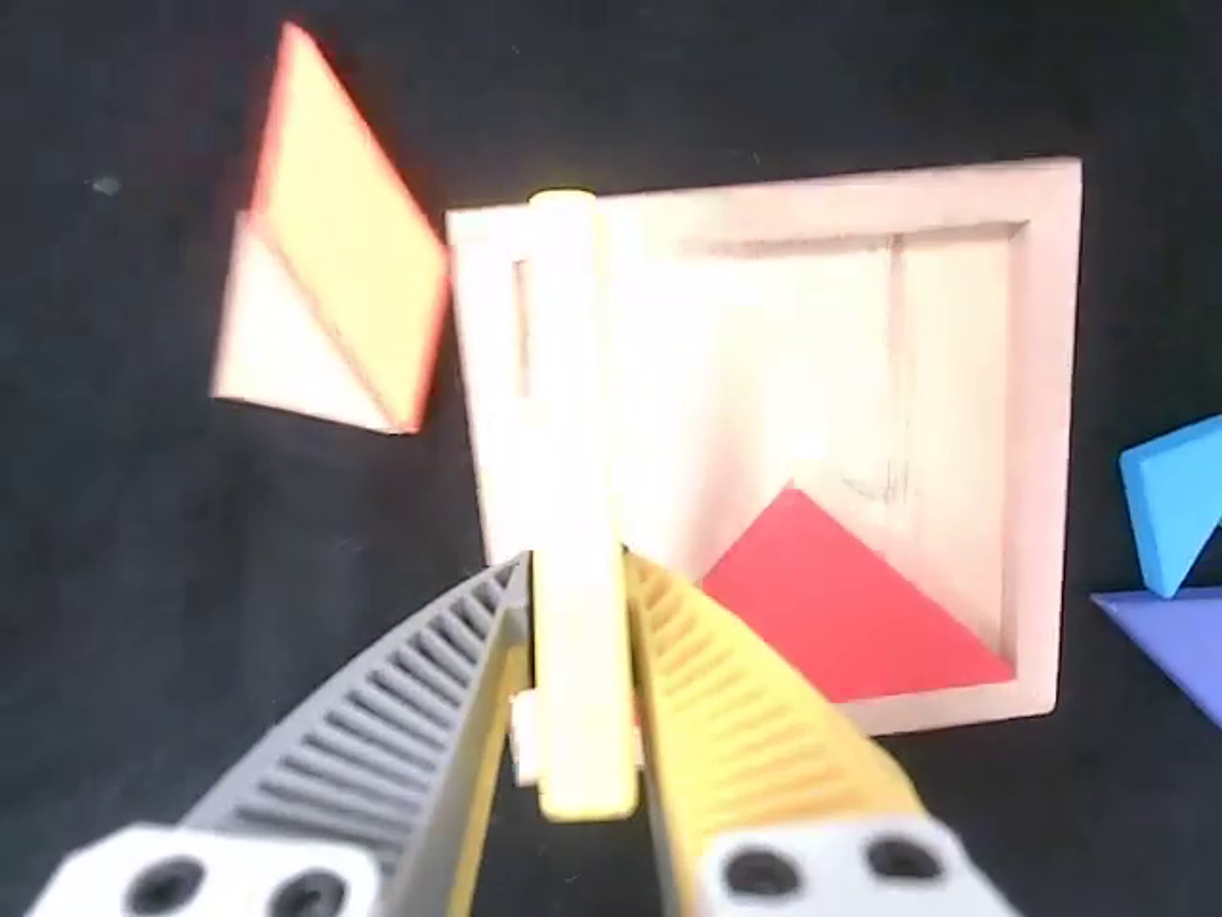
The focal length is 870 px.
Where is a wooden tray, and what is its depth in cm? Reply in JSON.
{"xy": [1043, 438], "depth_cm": 18.5}
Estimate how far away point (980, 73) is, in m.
0.172
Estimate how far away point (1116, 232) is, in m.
0.180
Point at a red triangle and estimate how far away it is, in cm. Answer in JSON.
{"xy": [841, 610], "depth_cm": 19.0}
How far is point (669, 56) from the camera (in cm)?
16.8
